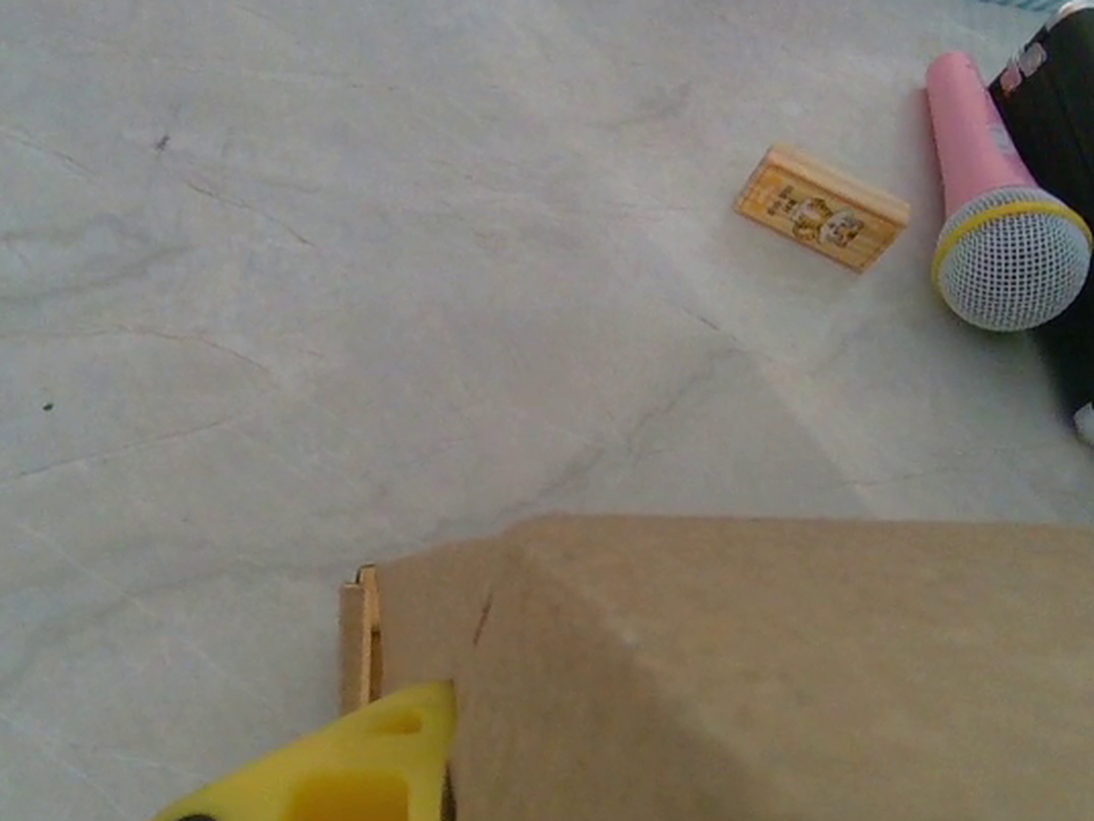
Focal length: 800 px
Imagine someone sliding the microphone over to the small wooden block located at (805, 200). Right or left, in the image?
left
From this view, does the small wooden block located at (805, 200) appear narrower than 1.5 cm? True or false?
false
